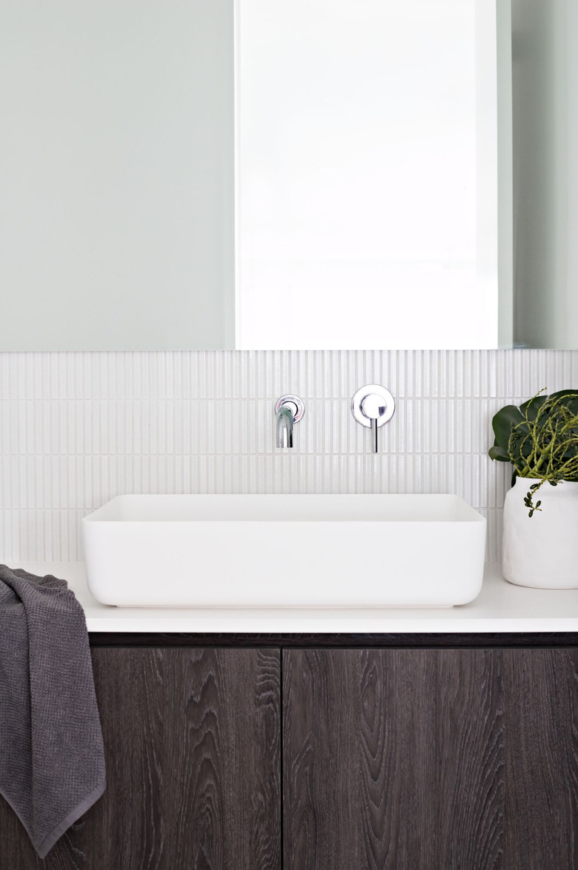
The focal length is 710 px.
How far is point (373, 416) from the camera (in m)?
1.481
